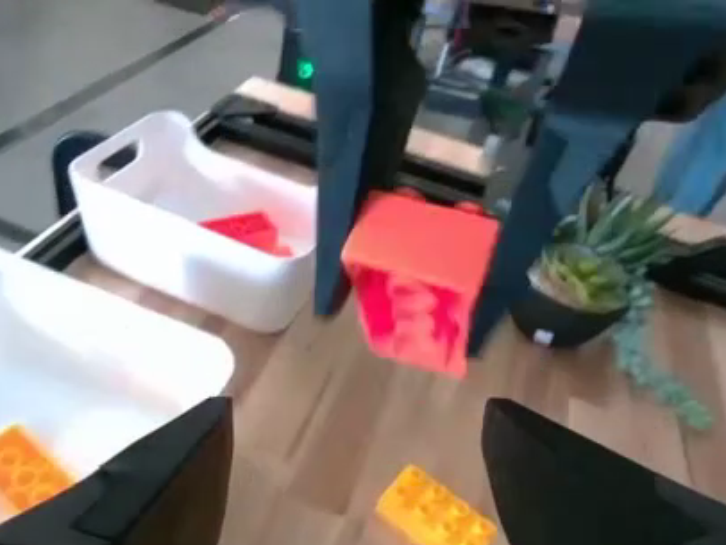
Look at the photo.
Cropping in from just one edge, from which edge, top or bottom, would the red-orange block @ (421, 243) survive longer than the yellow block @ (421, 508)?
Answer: bottom
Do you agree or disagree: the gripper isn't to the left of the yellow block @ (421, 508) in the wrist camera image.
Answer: disagree
